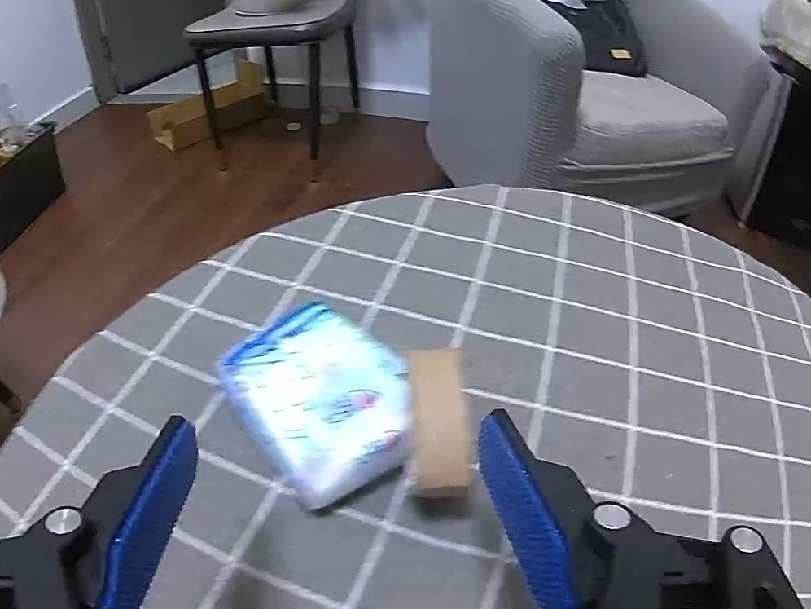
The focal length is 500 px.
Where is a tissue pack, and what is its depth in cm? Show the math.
Location: (317, 401)
Edge pixels: (256, 444), (399, 356)
Size in pixels = √((399 - 256)² + (444 - 356)²) = 168 px
True size ≈ 6.0 cm
Distance from the camera = focal length × true size / size in pixels = 500 × 6.0 / 168 = 17.9 cm
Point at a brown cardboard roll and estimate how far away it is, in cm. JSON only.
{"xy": [440, 426], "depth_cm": 14.4}
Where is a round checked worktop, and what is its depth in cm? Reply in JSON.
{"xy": [624, 390], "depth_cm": 18.4}
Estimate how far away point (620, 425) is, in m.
0.171
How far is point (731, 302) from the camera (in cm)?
21.3
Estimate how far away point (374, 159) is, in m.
1.407
